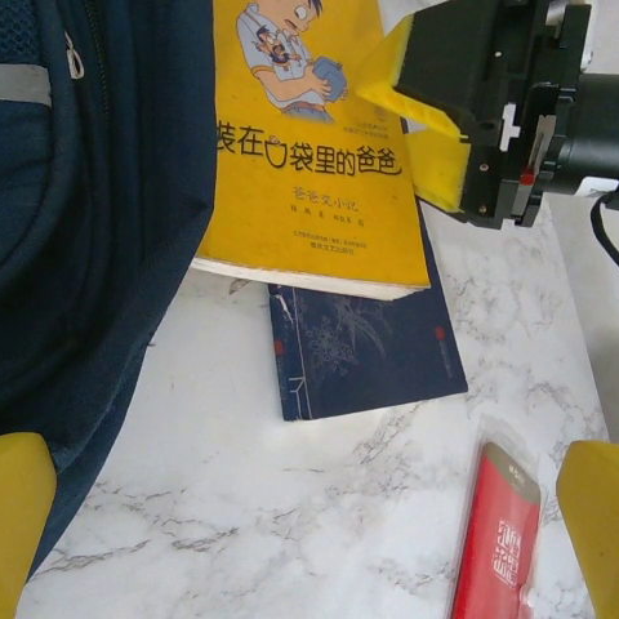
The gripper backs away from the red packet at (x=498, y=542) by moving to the left.
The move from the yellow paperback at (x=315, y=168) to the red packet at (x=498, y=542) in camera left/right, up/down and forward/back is 119 millimeters to the right, 218 millimeters down and 73 millimeters forward.
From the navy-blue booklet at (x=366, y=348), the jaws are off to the left as seen in the photo.
